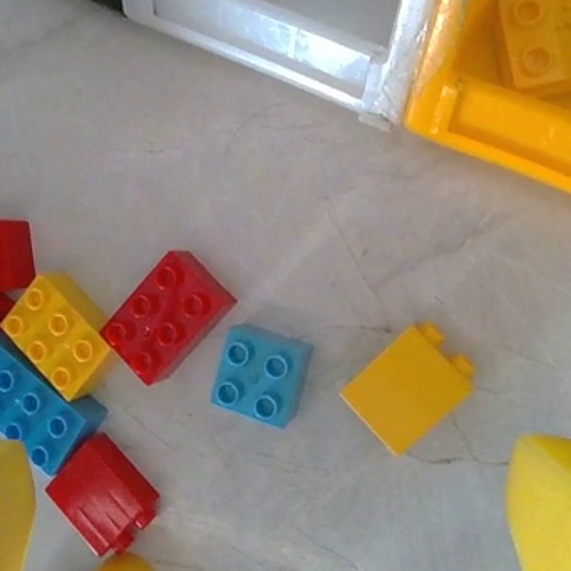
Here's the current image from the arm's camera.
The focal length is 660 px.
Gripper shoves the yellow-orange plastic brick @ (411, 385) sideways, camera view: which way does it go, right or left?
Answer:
Right.
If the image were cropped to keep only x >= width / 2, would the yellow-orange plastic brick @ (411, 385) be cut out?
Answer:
No.
